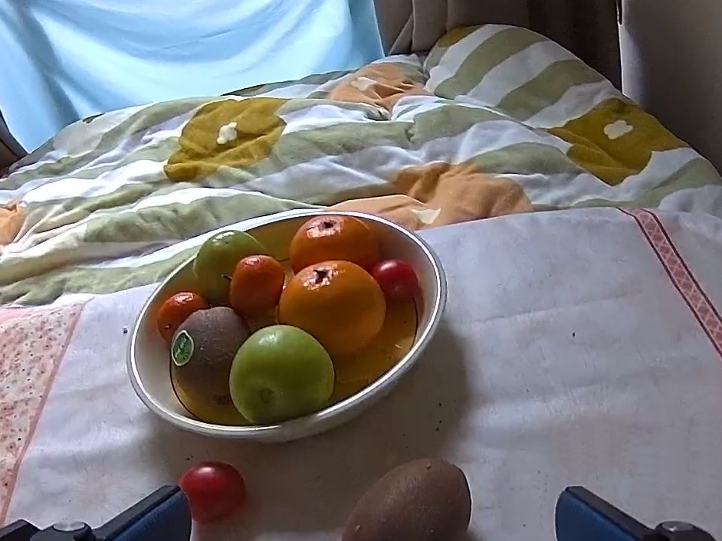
(1) Taking the kiwi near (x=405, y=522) as the fixed target, in which direction, right or left, must the green apple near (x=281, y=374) travel within the frame? Return JSON.
Solution: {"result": "right"}
(2) Up or down in the image: which way must the green apple move to reach the red tomato near (x=213, y=488)? Return JSON.
Solution: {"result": "down"}
(3) Is the green apple wider than a width of 2 cm? Return JSON.
Solution: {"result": true}
(4) relative to the green apple, is the kiwi down or up in the photo
Return JSON.
Solution: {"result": "down"}
(5) From the camera's view, compared with the red tomato near (x=213, y=488), is the kiwi right or left? Return JSON.
Solution: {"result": "right"}
